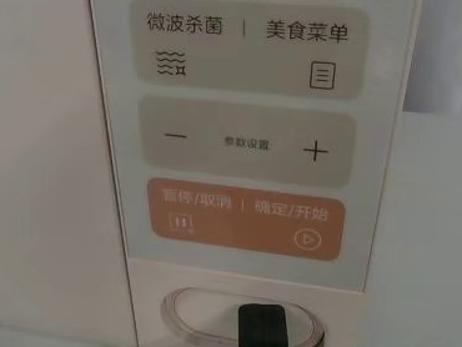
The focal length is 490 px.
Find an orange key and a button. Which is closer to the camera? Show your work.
Orange key: at (247, 219), depth: about 14.8 cm
Button: at (211, 315), depth: about 17.3 cm
Depths: 14.8 < 17.3
Closer: orange key
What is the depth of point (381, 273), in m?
0.25
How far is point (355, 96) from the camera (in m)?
0.12
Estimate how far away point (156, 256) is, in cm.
16.4
